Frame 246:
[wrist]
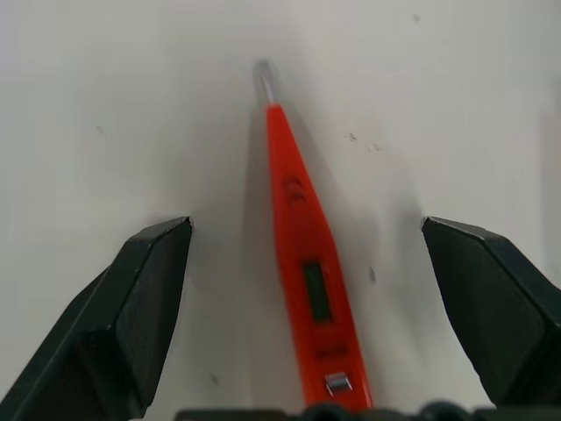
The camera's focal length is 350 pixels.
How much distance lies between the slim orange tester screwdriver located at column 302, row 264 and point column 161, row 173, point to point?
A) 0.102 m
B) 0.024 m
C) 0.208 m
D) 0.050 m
D
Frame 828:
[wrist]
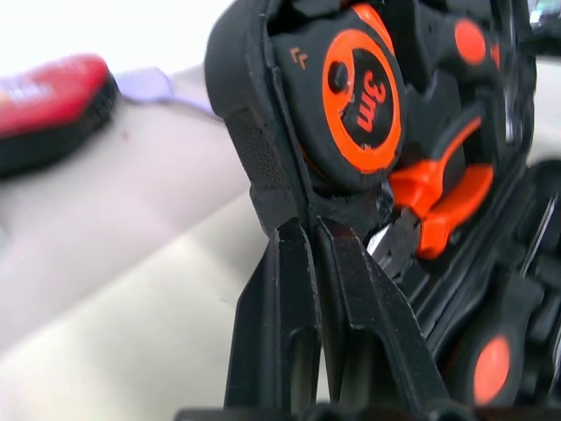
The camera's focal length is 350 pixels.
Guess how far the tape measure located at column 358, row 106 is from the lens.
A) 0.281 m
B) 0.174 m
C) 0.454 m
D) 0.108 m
D
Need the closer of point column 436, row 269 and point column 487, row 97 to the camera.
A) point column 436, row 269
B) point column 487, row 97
A
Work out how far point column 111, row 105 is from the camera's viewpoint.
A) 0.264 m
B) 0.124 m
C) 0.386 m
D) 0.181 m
C
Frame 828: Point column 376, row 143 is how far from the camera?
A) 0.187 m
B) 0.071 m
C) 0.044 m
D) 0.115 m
D
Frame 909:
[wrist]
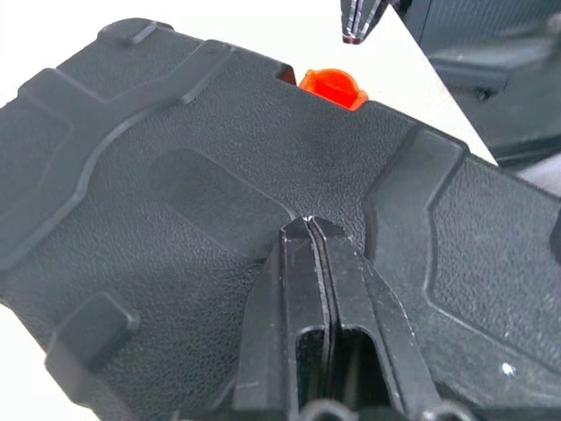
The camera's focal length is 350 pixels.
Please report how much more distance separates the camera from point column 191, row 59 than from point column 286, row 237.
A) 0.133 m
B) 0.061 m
B
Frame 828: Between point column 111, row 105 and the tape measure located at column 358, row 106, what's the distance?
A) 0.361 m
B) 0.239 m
A
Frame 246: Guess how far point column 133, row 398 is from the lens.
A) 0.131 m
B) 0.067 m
B
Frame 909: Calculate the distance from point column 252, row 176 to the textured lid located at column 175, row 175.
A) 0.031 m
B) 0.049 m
A
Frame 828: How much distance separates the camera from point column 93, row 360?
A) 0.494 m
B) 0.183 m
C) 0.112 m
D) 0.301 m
B
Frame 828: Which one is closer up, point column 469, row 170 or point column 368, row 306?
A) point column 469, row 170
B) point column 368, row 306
B
